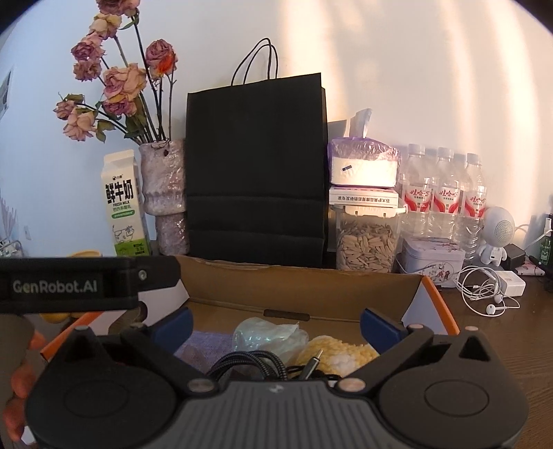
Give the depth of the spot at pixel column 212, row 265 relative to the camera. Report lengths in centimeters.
32.4
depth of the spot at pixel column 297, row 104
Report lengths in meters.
0.350
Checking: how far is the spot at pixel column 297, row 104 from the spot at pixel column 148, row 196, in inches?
13.2
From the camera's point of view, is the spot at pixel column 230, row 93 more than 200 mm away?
Yes
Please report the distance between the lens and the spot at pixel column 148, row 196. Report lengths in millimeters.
469
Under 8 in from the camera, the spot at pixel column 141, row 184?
No
